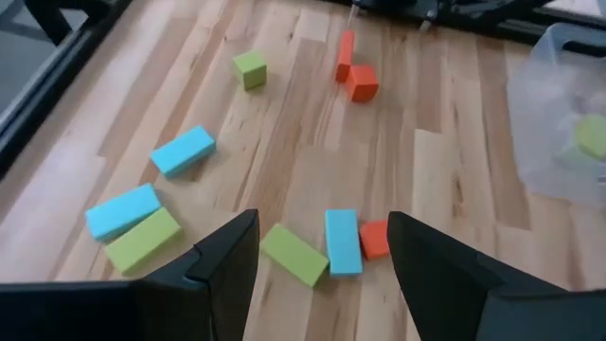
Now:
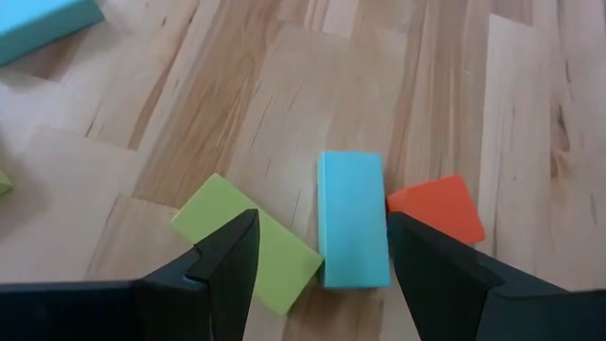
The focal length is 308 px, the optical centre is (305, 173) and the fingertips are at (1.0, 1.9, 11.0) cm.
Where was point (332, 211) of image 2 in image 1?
[332, 238]
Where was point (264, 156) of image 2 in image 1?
[299, 213]
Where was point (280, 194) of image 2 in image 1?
[308, 231]
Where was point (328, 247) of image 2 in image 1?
[331, 255]
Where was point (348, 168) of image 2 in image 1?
[339, 217]
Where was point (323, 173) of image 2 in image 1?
[327, 220]
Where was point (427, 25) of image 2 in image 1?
[380, 137]
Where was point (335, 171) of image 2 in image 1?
[333, 219]
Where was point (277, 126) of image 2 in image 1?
[304, 198]
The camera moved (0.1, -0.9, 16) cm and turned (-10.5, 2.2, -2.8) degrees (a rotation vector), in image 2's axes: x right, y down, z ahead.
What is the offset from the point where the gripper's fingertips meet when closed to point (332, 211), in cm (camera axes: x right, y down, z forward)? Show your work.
In image 1: (332, 238)
Lens distortion: small
With the camera's turn undone = (332, 238) rotated by (10.5, -2.2, 2.8) degrees = (318, 181)
Parallax in y = 181 − 211 = -30 px
Pixels from centre = 181 − 173 = 8 px
Depth = (focal length × move down − pixels from centre × move ahead) ÷ parallax = (308 × (-0.9) − 8 × 16) ÷ (-30) = (-277.2 − 128) ÷ (-30) = -405.2 ÷ (-30) = 13.5 cm
Right of the camera = (x − centre x) × depth ÷ focal length = (332 − 305) × 13.5 ÷ 308 = 1.2 cm
Down from the camera = (y − centre y) × depth ÷ focal length = (211 − 173) × 13.5 ÷ 308 = 1.7 cm
Offset = (right, down, depth) − fingertips = (1.2, 1.7, 13.5) − (1.0, 1.9, 11.0) = (0.2, -0.2, 2.5) cm
Between the fingers? no
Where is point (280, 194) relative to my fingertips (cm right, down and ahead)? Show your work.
In image 1: (308, 231)
Lens distortion: small
With the camera's turn undone = (308, 231) rotated by (10.5, -2.2, 2.8) degrees = (295, 174)
Parallax in y = 174 − 194 = -20 px
Pixels from centre = 174 − 173 = 1 px
Depth = (focal length × move down − pixels from centre × move ahead) ÷ parallax = (308 × (-0.9) − 1 × 16) ÷ (-20) = (-277.2 − 16) ÷ (-20) = -293.2 ÷ (-20) = 14.7 cm
Right of the camera = (x − centre x) × depth ÷ focal length = (280 − 305) × 14.7 ÷ 308 = -1.2 cm
Down from the camera = (y − centre y) × depth ÷ focal length = (194 − 173) × 14.7 ÷ 308 = 1.0 cm
Offset = (right, down, depth) − fingertips = (-1.2, 1.0, 14.7) − (1.0, 1.9, 11.0) = (-2.2, -0.9, 3.7) cm
Between the fingers? no
